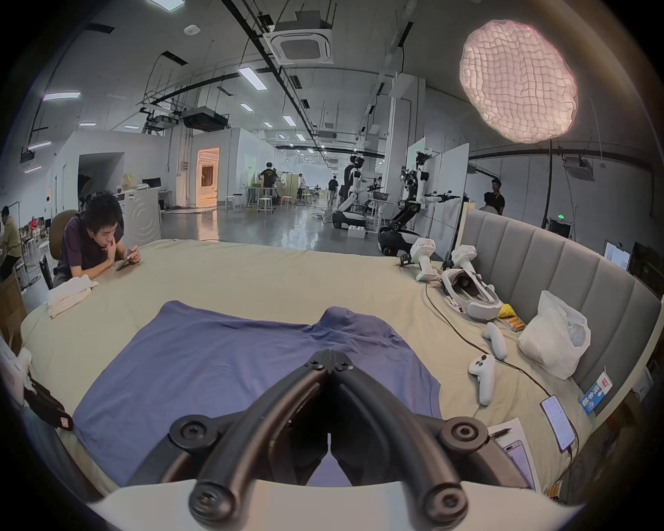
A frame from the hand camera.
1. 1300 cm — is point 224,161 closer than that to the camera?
Yes
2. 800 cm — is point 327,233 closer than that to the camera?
Yes
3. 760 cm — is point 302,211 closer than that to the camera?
Yes
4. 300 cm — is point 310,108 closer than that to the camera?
No
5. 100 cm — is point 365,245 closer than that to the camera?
No
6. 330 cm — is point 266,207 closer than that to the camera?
No
